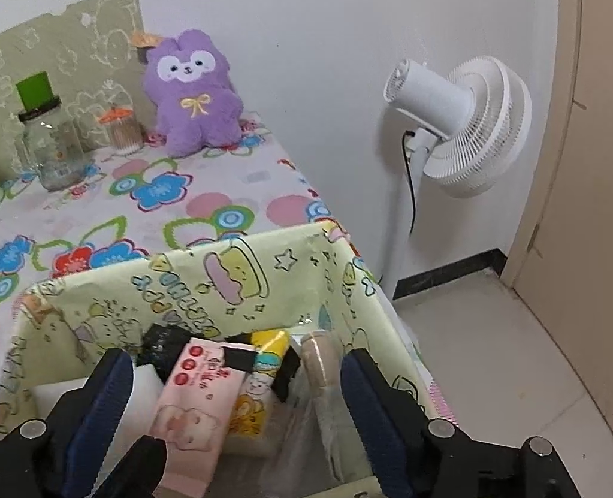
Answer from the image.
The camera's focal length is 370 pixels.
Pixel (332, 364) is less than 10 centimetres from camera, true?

No.

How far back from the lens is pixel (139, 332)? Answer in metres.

Approximately 0.22 metres.

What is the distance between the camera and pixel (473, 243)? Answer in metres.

Pixel (473, 243) sits about 1.22 metres away.

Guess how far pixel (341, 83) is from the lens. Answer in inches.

I'd estimate 28 inches.

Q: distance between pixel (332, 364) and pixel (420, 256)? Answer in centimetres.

I get 104 centimetres.

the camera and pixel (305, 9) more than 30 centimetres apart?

Yes.

